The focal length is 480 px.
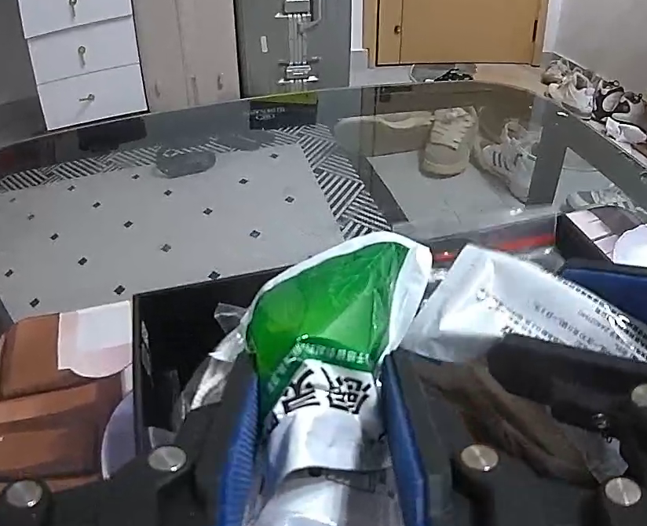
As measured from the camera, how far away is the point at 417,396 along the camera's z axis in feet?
0.333

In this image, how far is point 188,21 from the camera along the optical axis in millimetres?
1231

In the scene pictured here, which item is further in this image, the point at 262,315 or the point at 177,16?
the point at 177,16

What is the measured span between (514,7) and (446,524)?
7.756 ft

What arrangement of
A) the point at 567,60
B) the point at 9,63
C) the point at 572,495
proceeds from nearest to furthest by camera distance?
the point at 572,495 < the point at 9,63 < the point at 567,60

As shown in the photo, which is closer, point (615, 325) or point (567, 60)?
point (615, 325)

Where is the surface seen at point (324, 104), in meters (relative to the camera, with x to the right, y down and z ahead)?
(0.001, -0.166, 0.490)

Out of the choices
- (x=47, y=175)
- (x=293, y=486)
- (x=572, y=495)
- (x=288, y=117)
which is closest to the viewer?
(x=572, y=495)

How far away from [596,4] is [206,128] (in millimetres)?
2027

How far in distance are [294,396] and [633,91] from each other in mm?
2088

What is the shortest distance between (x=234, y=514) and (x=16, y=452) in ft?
0.550

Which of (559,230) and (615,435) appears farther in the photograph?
(559,230)

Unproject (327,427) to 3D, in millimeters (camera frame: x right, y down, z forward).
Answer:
(1, 35, 98)

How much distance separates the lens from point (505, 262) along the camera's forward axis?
0.488 ft

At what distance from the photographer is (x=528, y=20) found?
1.943 meters

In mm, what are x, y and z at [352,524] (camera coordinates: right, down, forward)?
(6, 57, 94)

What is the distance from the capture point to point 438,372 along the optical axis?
0.115m

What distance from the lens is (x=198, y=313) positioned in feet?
0.547

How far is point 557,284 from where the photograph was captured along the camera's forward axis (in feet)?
0.456

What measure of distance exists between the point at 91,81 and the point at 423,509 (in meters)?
1.518

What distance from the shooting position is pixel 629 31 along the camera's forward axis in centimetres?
150.3

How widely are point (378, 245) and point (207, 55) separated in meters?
1.376

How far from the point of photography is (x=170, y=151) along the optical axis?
16.20 inches
